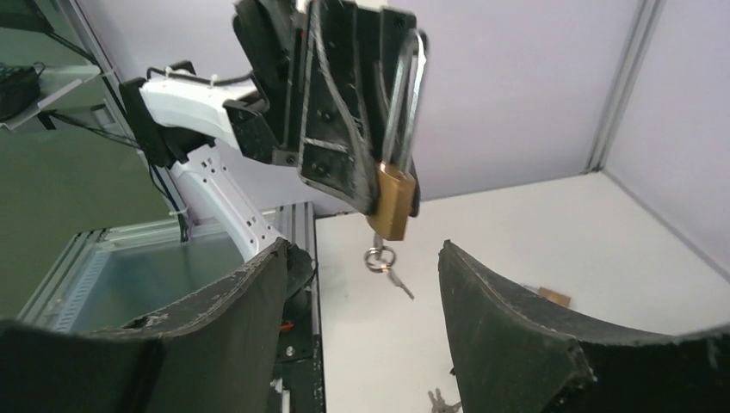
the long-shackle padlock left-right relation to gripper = right
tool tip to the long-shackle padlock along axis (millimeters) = 20
